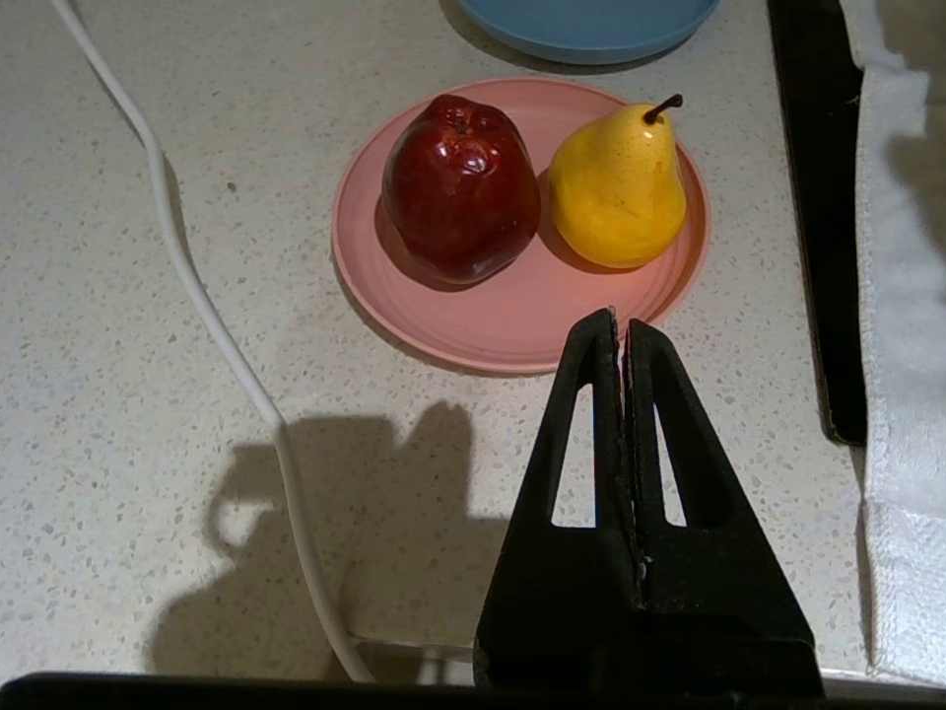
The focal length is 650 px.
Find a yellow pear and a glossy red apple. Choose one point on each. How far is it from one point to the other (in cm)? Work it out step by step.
Yellow pear: pixel (619, 186), depth ≈ 29.2 cm
Glossy red apple: pixel (458, 186), depth ≈ 27.4 cm
Difference in the image plane ≈ 7.1 cm
Depth difference = 29.2 - 27.4 = 1.8 cm
Straight-line distance = √(difference in the image plane² + depth difference²) = √(7.1² + 1.8²) = 7.3 cm
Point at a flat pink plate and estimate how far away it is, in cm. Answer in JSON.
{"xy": [509, 316], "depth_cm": 32.8}
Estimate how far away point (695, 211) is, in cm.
35.8
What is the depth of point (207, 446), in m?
0.29
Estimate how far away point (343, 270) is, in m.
0.31
